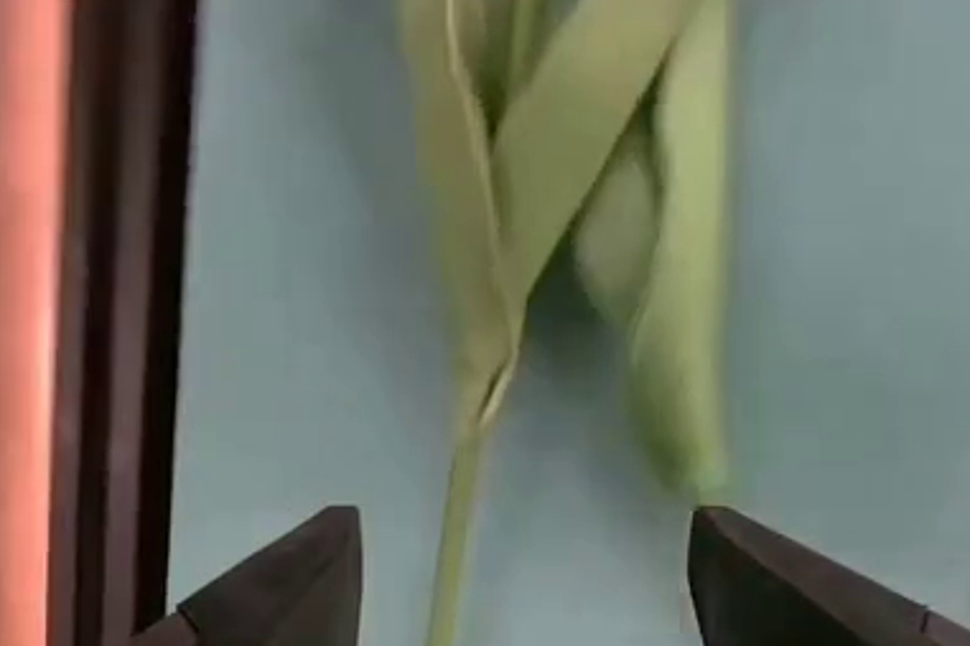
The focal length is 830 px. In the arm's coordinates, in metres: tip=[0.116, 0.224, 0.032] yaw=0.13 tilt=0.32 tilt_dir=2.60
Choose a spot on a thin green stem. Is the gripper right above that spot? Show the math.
Thin green stem: at (454, 588)
Going straight down, the gripper lands at: (571, 483)
Offset right in the image ≈ -0.022 m
Offset up in the image ≈ -0.021 m
Image right, in the arm's axes = (cos(yaw), sin(yaw)) = (cos(0.13), sin(0.13)) = (0.992, 0.130)
Image up, in the arm's axes = (-sin(yaw), cos(yaw)) = (-0.130, 0.992)
Move = offset right · image right + offset up · image up = -0.022 · (0.992, 0.130) + (-0.021) · (-0.130, 0.992) = (-0.019, -0.024) m
New position = tip + move = (0.116, 0.224) + (-0.019, -0.024) = (0.097, 0.200) m
Distance to move = √((-0.019)² + (-0.024)²) = 0.031 m
Lined up (within 0.02 m)? 0.031 ≥ 0.02, so no
